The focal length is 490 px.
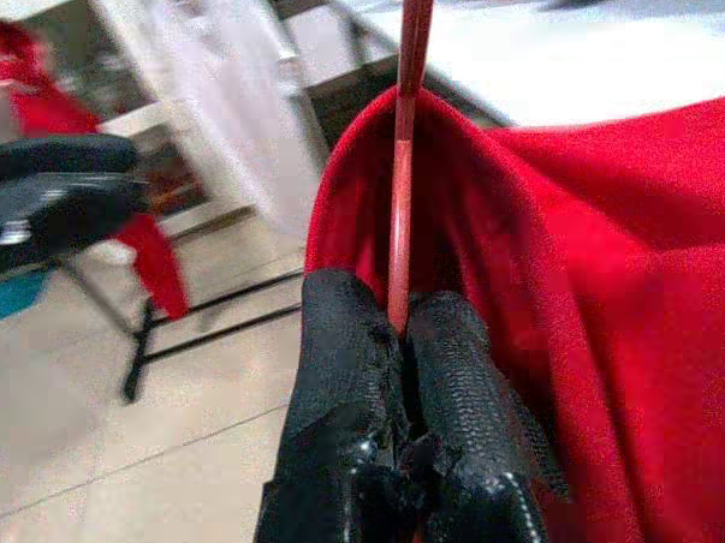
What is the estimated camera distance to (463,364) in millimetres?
67

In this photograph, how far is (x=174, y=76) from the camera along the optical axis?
3.231 feet

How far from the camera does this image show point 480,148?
98 millimetres

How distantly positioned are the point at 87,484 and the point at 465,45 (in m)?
1.19

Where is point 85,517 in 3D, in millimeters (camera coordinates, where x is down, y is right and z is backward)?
(531, -599, -1025)

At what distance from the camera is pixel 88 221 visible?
0.15 meters

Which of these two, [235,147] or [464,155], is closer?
[464,155]

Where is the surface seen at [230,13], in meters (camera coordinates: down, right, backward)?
(-0.439, -0.227, -0.809)

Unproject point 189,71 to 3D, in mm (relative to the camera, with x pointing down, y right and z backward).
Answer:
(-401, -349, -953)

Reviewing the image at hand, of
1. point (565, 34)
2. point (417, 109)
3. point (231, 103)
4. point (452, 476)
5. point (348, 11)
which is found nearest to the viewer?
point (452, 476)

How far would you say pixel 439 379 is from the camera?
6.6cm

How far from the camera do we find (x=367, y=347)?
0.07 m

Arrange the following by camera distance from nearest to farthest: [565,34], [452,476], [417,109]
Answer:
[452,476]
[417,109]
[565,34]

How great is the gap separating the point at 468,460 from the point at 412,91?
67 millimetres

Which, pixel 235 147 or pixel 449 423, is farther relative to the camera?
pixel 235 147

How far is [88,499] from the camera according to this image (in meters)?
1.05

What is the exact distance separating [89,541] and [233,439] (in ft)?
1.13

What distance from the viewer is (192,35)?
34.83 inches

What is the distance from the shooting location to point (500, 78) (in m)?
0.38

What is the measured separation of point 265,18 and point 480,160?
0.86 meters

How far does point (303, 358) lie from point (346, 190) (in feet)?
0.16

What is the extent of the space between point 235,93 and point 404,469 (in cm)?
98.0

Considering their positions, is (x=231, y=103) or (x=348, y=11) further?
(x=231, y=103)
